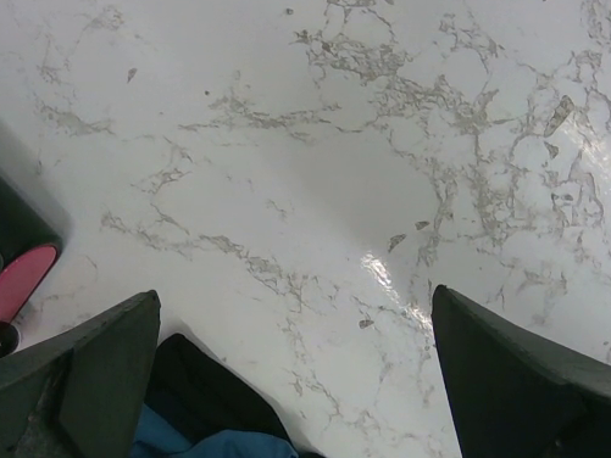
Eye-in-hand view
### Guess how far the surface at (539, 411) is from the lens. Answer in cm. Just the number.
8.3

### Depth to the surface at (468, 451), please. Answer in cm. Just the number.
11.8

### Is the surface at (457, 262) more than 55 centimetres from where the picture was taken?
Nope.

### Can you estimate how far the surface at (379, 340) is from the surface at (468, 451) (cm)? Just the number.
22.2

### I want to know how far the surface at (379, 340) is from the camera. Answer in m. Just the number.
0.338

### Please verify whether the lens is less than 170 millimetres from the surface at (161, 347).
Nope.

